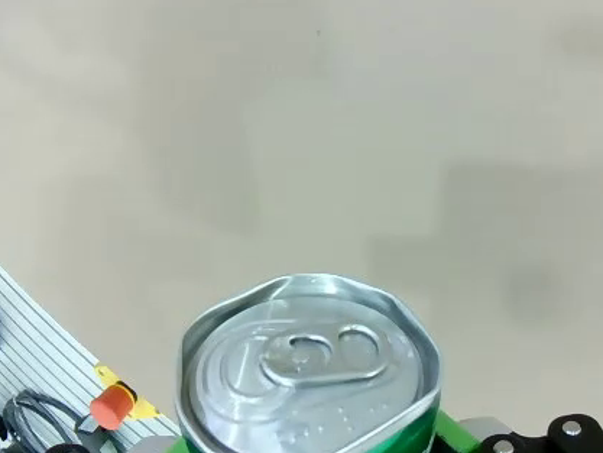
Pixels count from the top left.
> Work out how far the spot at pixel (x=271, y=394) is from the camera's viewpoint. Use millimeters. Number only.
91
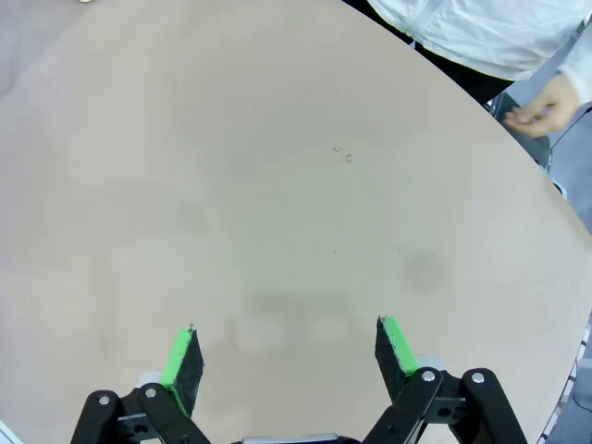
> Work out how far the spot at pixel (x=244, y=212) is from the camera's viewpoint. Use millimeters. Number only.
269
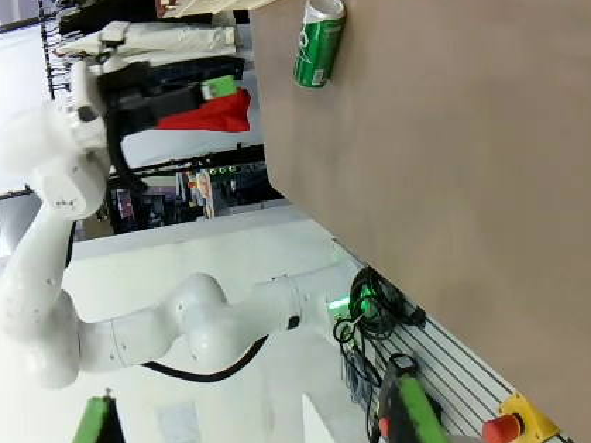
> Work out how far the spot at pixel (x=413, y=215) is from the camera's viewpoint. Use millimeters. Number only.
573
